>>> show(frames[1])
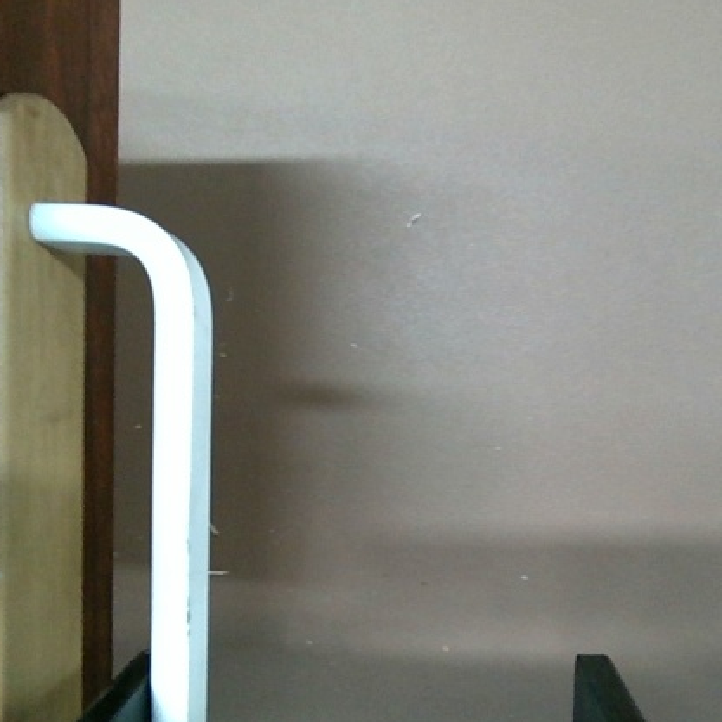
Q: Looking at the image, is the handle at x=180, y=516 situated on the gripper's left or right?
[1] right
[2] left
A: [2]
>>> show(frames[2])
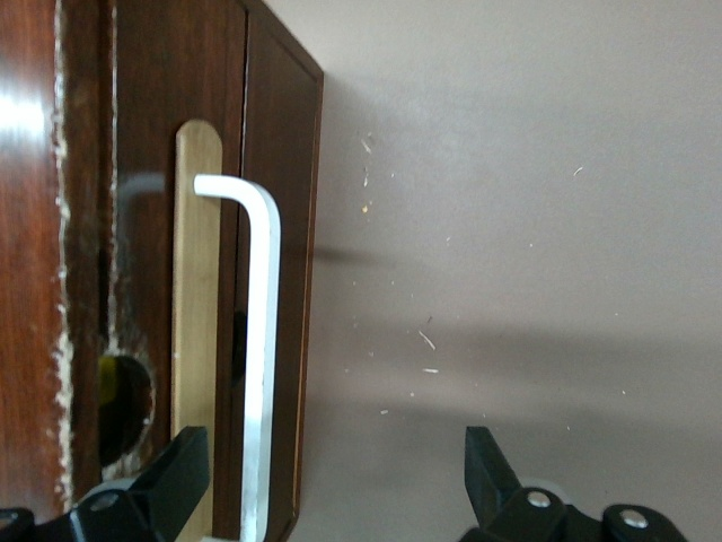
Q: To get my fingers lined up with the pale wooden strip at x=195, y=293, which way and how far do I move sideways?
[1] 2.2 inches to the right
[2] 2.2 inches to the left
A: [2]
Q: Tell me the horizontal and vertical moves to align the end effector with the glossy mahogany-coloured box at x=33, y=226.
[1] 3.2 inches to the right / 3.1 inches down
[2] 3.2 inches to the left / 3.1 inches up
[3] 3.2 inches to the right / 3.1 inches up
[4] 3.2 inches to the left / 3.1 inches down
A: [2]
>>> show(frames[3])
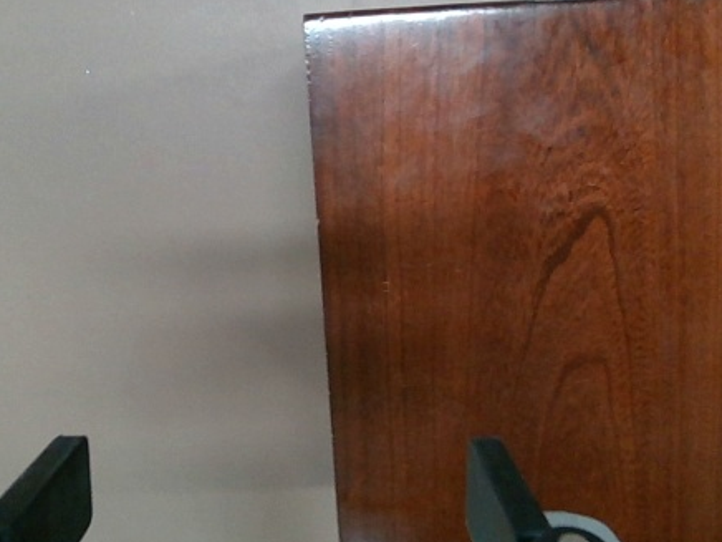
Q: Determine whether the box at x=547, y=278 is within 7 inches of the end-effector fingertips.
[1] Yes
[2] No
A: [2]
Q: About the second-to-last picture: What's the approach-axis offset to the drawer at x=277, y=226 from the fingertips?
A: 0.4 inches.
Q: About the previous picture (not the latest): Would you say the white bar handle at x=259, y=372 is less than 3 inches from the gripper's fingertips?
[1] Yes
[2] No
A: [1]
